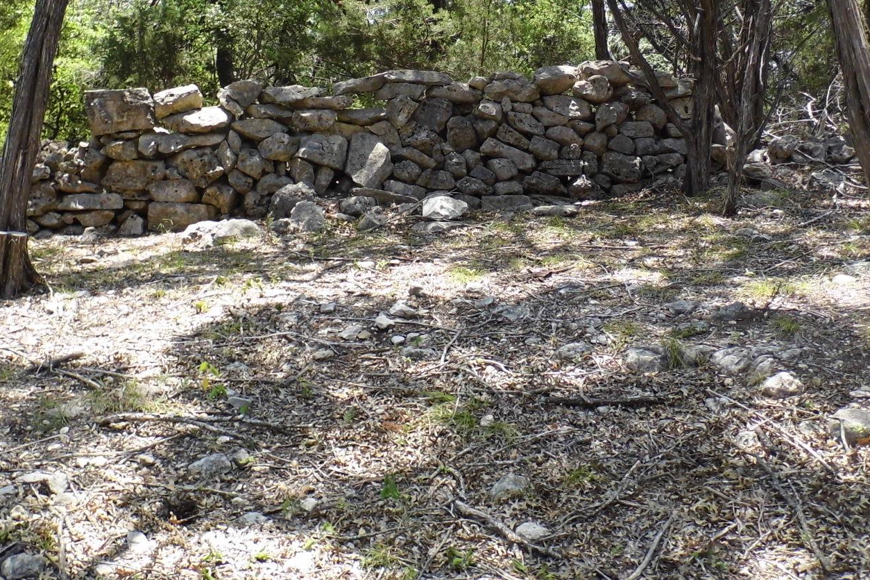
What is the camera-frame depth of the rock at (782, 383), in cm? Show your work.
Opposite edges: (759, 389), (800, 381)
Physical size across the line of sight ≈ 17.0 cm
Size in the image = √((800 − 759)² + (389 − 381)²) = 42 px
Focal length ≈ 1030 px
Depth = focal length × physical size / size in the image = 1030 × 17.0 / 42 = 416.9 cm
